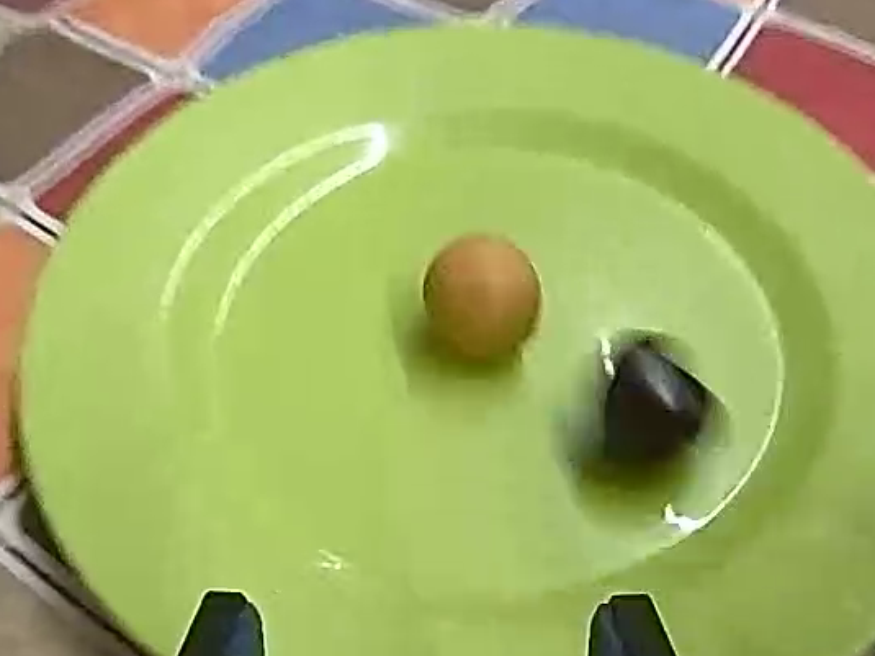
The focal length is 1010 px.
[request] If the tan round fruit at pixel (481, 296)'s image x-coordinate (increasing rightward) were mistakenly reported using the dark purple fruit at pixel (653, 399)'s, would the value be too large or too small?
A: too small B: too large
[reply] B
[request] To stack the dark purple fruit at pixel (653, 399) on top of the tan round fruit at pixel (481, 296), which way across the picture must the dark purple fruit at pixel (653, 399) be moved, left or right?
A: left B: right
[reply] A
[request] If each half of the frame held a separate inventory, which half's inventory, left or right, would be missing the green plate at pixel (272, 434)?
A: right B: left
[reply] A
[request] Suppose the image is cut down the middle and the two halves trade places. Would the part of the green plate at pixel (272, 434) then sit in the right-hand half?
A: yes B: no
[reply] A
